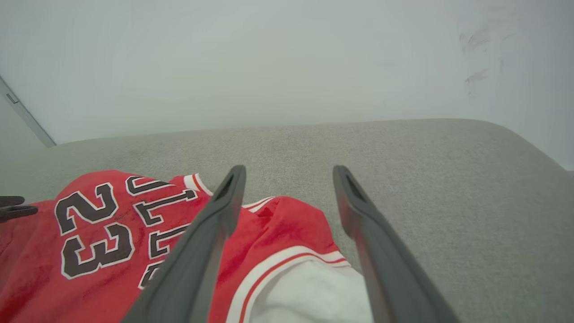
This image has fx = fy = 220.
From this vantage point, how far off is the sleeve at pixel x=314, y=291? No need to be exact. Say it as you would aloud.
Six inches

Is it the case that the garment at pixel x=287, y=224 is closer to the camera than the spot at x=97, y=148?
Yes

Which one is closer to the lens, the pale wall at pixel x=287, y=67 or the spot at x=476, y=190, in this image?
The spot at x=476, y=190

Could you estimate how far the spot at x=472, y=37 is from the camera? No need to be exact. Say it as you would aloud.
Eighteen inches

